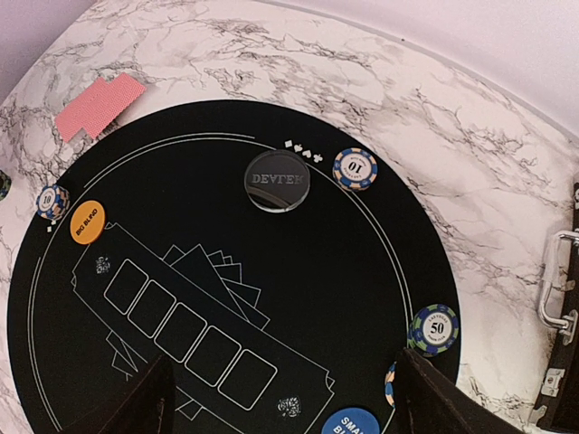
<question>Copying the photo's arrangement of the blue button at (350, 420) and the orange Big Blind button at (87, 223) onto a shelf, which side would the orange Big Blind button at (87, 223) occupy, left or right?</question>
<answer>Left.</answer>
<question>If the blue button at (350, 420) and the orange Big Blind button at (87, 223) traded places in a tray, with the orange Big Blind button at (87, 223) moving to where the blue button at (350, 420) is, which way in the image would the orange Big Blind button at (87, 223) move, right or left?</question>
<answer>Right.</answer>
